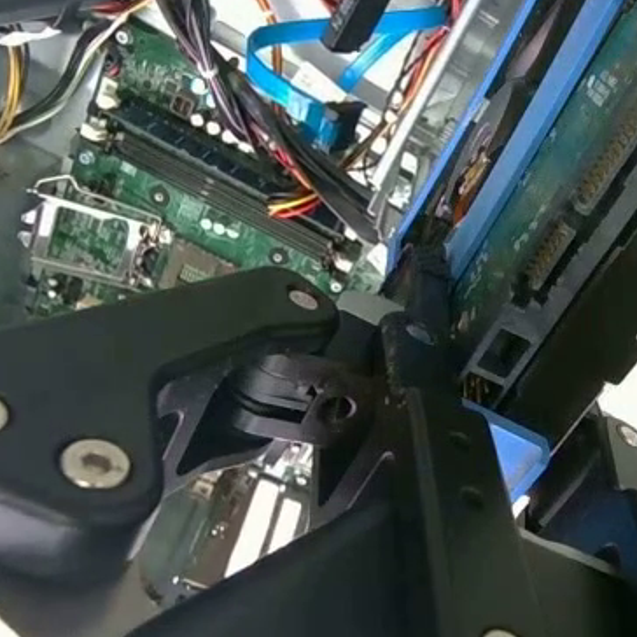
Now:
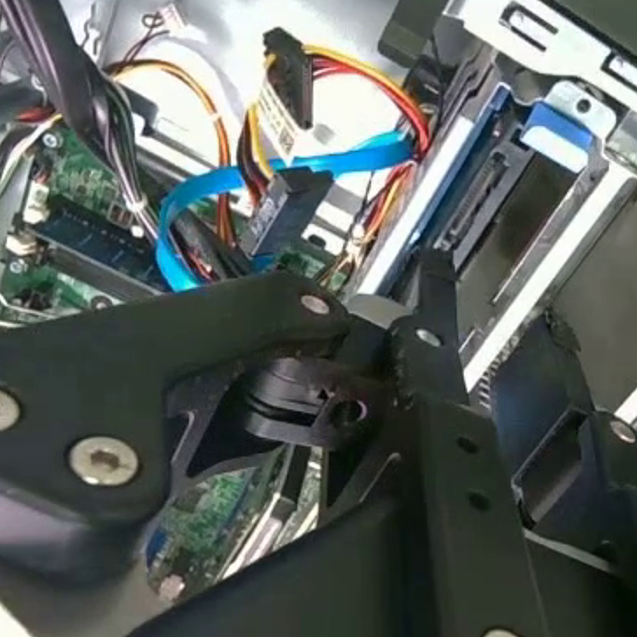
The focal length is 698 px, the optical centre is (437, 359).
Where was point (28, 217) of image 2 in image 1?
[102, 103]
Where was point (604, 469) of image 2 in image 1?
on the gripper
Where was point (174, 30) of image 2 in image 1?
out of view
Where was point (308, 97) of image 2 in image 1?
out of view
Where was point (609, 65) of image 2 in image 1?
out of view
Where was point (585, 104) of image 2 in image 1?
out of view
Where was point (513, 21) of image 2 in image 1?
out of view
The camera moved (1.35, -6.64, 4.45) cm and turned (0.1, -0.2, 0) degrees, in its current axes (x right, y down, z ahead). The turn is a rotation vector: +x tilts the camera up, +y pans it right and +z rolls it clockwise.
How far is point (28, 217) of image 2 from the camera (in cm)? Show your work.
Match in image 1: (102, 103)
Lens distortion: small
With the camera's turn undone = (102, 103) rotated by (-0.1, 0.2, 0) degrees = (105, 105)
Disparity in y = 105 - 217 = -112 px
Pixels from centre = 105 - 359 = -254 px
Depth = (focal length * move down - pixels from centre * move ahead) / disparity = (698 * (-6.64) - (-254) * 4.45) / (-112) = (-4634.72 - (-1130.3)) / (-112) = -3504.42 / (-112) = 31.3 cm
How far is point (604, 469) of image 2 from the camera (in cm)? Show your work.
Match in image 1: it moves with the camera, so can't triangulate
Depth ~ 11.0 cm
